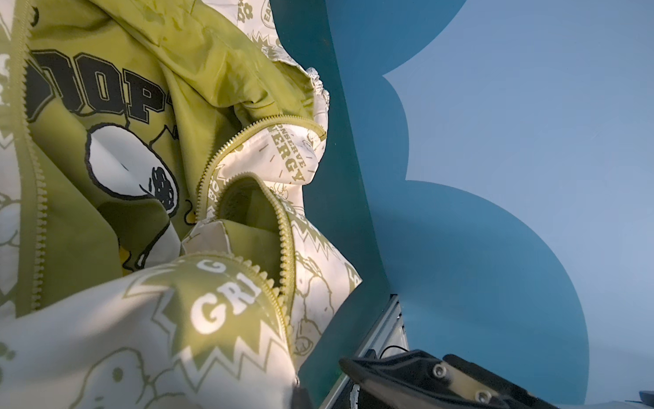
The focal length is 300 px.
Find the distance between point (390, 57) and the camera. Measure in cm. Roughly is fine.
about 64 cm
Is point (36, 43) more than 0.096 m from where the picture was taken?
yes
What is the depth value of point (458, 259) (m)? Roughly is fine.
about 0.65 m
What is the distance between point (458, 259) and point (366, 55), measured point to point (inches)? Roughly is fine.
about 17 in
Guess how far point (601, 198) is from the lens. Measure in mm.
about 543 mm
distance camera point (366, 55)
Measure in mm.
about 652 mm
